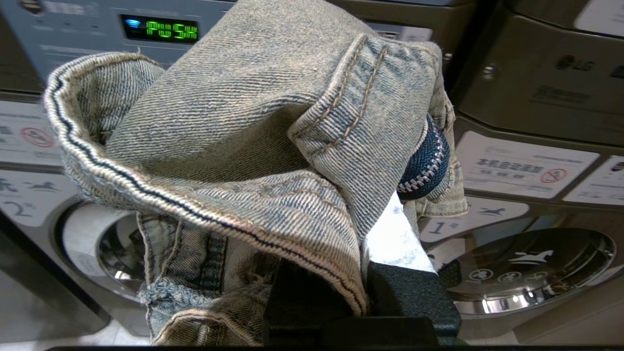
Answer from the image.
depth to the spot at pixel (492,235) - 0.62m
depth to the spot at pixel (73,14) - 0.29m
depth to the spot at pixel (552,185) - 0.50m
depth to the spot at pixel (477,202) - 0.54m
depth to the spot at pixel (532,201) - 0.53m
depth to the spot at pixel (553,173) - 0.48m
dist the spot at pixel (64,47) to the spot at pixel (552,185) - 0.65m
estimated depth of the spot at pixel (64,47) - 0.31m
